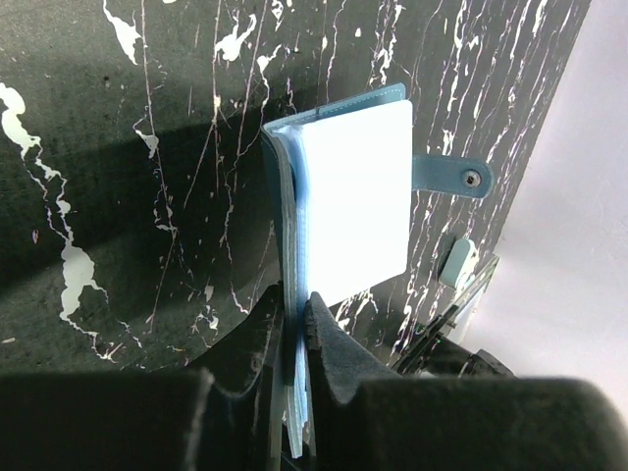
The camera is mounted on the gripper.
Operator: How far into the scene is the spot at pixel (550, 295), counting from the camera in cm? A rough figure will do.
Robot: Its depth is about 82 cm.
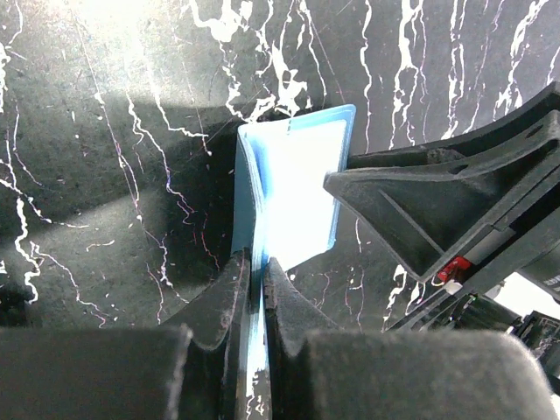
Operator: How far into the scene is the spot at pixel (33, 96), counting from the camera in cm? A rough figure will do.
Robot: Its depth is about 14 cm.
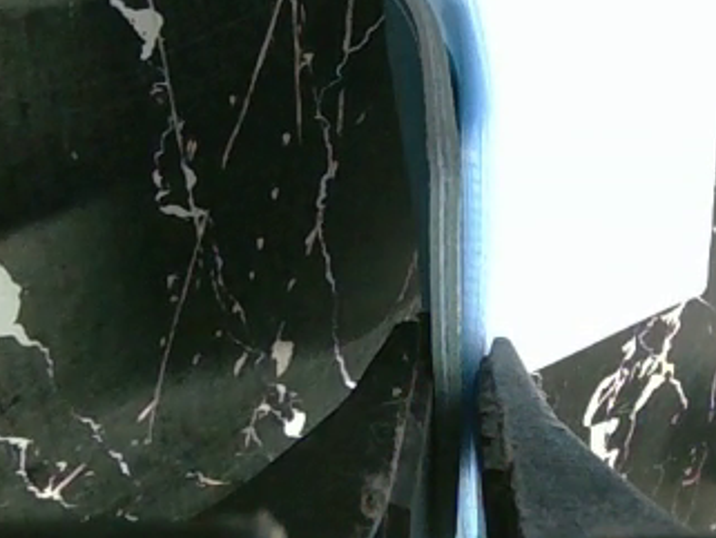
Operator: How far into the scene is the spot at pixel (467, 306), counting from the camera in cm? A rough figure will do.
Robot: Its depth is about 13 cm.
